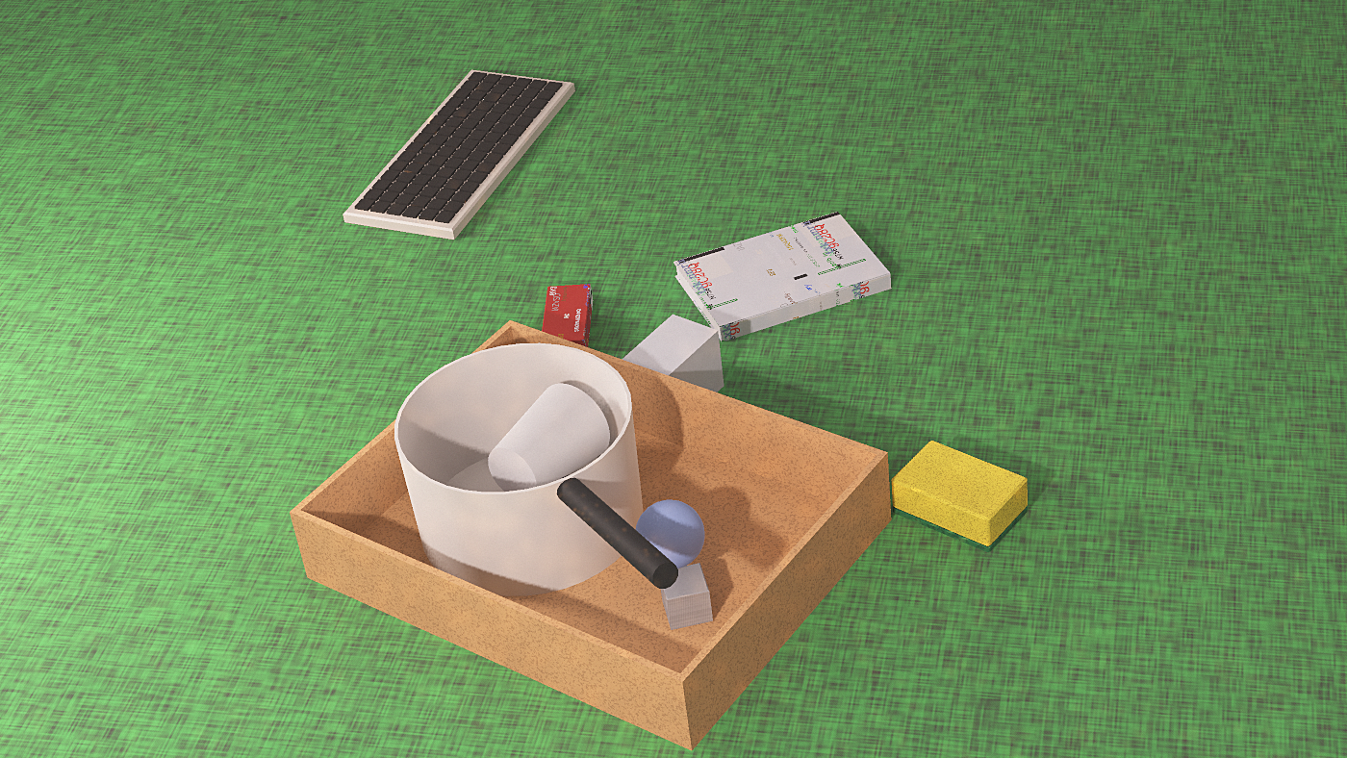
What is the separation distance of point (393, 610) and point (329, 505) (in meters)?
0.111

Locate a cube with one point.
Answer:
[688, 598]

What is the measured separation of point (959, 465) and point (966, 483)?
0.079 feet

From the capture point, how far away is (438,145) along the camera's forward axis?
2.409 meters

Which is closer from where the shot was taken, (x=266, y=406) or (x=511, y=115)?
(x=266, y=406)

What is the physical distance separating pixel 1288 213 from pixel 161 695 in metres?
1.163

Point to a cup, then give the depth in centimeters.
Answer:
(550, 440), 187.6 centimeters

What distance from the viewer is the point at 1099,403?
6.506 ft

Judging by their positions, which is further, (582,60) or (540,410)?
(582,60)

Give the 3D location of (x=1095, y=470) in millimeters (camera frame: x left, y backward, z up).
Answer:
(-362, -1913, -79)

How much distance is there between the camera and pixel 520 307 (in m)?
2.187

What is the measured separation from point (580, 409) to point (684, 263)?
331 mm

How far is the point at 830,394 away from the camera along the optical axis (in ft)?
6.662

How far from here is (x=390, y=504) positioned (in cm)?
196.2

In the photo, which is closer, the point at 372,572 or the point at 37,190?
the point at 372,572

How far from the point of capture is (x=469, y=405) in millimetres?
1959

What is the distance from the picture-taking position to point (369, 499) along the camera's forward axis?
1936mm

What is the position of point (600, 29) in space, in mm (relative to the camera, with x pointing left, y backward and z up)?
(85, -2612, 410)

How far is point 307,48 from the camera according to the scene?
2646 millimetres
